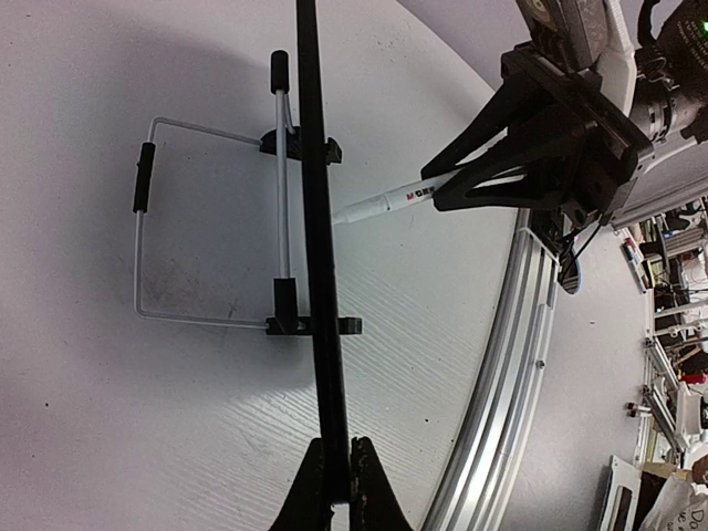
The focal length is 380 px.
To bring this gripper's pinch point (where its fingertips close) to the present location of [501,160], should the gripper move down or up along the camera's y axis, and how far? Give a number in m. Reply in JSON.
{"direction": "up", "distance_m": 0.098}

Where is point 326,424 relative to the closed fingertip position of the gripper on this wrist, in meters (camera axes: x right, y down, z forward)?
(-0.004, -0.018, -0.022)

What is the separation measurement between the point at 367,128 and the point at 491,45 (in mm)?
363

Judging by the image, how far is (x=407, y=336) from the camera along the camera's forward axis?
0.339 m

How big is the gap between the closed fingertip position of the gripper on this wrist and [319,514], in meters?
0.034

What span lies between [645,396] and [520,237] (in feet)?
1.714

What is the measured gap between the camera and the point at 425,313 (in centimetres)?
35.7

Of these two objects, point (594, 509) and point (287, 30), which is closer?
point (287, 30)

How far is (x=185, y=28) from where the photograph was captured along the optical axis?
31.5 centimetres

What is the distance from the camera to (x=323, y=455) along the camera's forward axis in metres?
0.081

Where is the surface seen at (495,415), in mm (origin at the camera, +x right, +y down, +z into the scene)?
(159, 165, 353)

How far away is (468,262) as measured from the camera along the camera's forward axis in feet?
1.348

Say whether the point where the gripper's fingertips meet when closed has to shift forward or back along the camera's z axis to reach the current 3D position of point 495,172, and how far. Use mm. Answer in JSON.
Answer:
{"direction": "forward", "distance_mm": 75}

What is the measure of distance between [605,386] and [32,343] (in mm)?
731

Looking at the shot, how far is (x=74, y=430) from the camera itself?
0.186 metres

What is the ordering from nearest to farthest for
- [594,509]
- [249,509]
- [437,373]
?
[249,509] < [437,373] < [594,509]

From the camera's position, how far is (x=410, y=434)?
0.310 m

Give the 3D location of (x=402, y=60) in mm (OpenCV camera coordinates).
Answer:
(80, -275, 470)

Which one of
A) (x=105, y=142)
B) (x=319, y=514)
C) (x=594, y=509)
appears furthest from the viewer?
(x=594, y=509)

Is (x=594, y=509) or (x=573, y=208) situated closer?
(x=573, y=208)

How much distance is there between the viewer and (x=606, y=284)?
59.0 cm

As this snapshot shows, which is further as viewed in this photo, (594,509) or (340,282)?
(594,509)

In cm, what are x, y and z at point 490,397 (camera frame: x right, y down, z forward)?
(15.4, 14.6, 35.8)

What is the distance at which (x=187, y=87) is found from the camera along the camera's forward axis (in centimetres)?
29.9

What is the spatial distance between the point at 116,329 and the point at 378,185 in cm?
27.3

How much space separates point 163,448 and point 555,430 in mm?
450

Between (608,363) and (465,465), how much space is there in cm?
39.4
